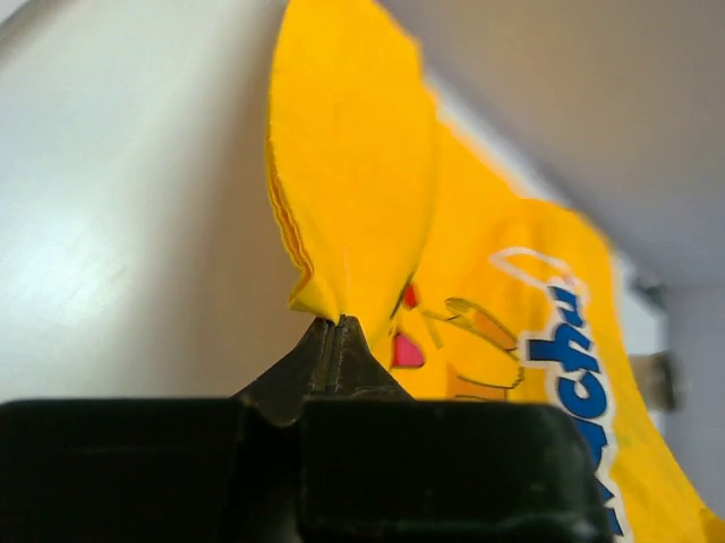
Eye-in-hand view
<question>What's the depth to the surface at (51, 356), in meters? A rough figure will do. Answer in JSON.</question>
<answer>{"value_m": 0.27}</answer>
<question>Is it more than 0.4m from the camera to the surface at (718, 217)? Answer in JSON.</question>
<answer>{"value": true}</answer>
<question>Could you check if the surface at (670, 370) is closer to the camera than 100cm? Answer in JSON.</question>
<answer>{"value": true}</answer>
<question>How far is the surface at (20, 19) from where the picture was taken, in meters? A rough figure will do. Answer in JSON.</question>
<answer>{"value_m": 0.29}</answer>
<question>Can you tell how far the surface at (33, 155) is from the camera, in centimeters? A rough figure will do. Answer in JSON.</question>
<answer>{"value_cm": 28}</answer>
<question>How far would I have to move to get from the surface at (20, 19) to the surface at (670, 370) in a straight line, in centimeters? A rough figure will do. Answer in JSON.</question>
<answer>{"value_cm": 74}</answer>
